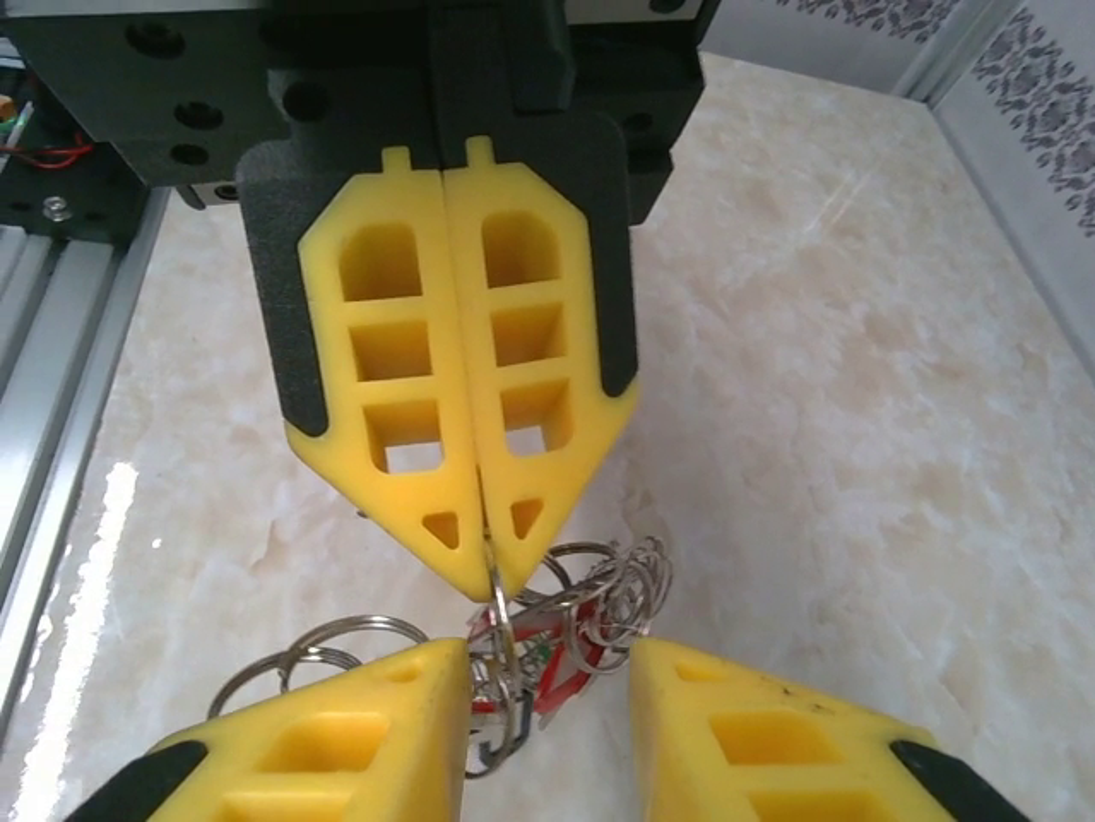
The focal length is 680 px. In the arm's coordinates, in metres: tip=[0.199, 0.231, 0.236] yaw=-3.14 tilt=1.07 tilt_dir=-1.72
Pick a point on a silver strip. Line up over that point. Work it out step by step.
Silver strip: at (43, 547)
Going straight down, the gripper lands at: (400, 807)
Gap right in the picture ~ -0.164 m
Gap up in the picture ~ 0.094 m
Picture right, in the arm's axes = (cos(yaw), sin(yaw)) = (cos(-3.14), sin(-3.14)) = (-1.000, -0.002)
Picture up, in the arm's axes = (-sin(yaw), cos(yaw)) = (0.002, -1.000)
Move = gap right * picture right + gap up * picture up = -0.164 * (-1.000, -0.002) + 0.094 * (0.002, -1.000) = (0.164, -0.094) m
Target = tip + move = (0.199, 0.231) + (0.164, -0.094) = (0.363, 0.137) m
Length of the move = sqrt(0.164**2 + (-0.094)**2) = 0.189 m
Already lined up (within 0.02 m)? 0.189 >= 0.02, so no
